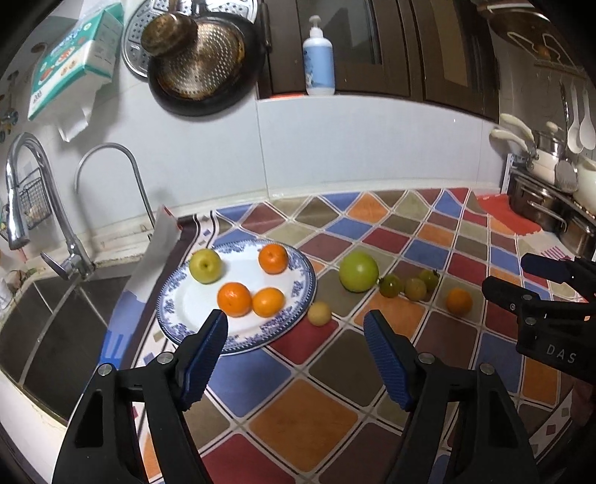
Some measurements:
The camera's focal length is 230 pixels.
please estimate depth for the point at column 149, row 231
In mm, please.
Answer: 455 mm.
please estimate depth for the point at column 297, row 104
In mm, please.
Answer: 367 mm.
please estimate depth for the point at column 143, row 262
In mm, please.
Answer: 318 mm.
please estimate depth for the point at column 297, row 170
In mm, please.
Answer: 442 mm.
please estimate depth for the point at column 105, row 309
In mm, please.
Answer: 306 mm.
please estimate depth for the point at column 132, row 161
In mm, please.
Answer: 294 mm.
